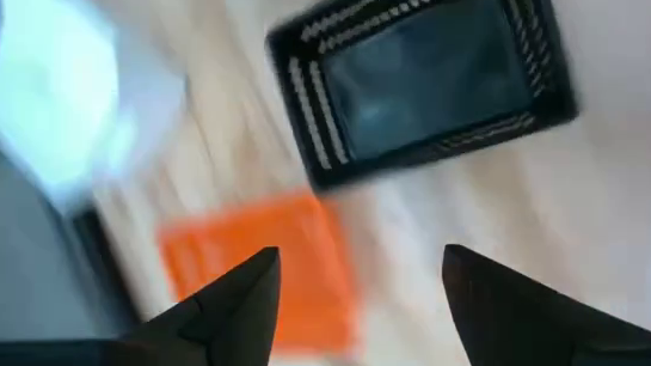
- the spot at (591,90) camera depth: 241 mm.
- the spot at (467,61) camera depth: 260 mm.
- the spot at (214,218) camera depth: 361 mm.
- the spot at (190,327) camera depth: 61 mm.
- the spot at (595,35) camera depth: 238 mm.
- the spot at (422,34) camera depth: 269 mm.
